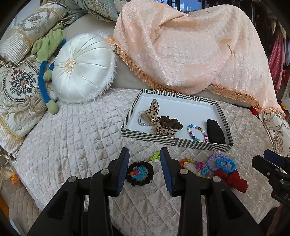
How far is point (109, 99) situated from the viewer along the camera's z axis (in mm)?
469

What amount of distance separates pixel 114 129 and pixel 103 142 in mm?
59

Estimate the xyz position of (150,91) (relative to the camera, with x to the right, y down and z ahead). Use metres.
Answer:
(0.022, -0.122, 0.445)

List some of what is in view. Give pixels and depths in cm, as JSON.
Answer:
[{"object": "black crochet scrunchie", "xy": [140, 173], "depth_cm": 23.1}, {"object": "bed", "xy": [72, 138], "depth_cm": 30.5}]

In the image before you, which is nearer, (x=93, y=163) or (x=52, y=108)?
(x=93, y=163)

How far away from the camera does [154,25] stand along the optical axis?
1.113 ft

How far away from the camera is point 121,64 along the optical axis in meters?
0.498

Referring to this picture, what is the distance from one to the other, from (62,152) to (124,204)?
0.236 meters

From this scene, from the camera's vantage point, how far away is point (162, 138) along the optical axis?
10.94 inches

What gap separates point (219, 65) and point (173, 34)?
10.27 inches

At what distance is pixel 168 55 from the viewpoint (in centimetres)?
42.3

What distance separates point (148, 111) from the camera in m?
0.352

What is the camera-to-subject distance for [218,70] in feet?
1.202

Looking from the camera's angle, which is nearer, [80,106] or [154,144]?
[154,144]

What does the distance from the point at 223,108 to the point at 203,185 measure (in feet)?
1.613

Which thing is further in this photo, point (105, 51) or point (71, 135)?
point (105, 51)

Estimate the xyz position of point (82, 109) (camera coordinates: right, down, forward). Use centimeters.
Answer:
(-27.1, -5.5, 42.1)

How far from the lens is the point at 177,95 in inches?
16.79
